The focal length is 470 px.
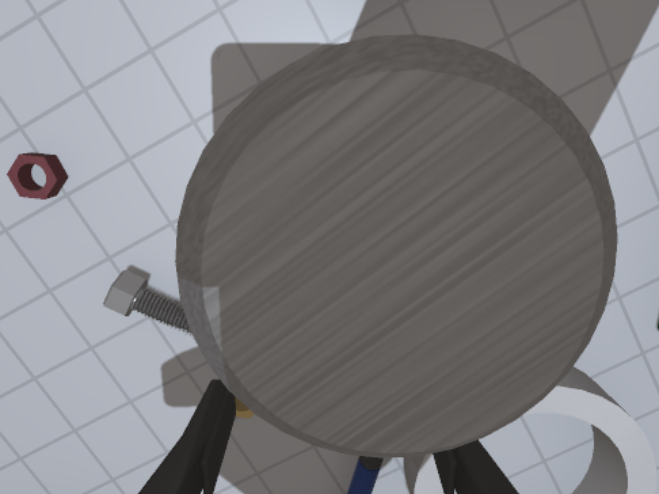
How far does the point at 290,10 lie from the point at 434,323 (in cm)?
14.8

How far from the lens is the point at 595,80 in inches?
6.87

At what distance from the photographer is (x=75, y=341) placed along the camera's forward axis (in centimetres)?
20.1

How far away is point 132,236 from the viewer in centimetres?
18.8

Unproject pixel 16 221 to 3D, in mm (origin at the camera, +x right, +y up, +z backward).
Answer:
(-125, 10, -185)

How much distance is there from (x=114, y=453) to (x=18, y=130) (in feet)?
0.476

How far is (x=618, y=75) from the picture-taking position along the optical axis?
0.572ft

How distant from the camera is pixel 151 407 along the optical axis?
8.29 inches

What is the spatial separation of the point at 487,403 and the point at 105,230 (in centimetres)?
17.2

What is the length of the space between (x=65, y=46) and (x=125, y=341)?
0.391 feet

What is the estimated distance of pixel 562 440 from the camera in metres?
0.220

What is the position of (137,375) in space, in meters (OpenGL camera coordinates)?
(-0.083, -0.055, -0.206)

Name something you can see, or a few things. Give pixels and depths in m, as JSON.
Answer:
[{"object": "can", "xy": [396, 246], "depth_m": 0.051}, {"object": "bolt", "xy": [143, 300], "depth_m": 0.184}, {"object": "nut", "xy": [26, 178], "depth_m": 0.177}]

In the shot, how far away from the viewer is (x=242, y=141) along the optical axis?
4.9 cm

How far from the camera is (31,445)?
0.215 metres
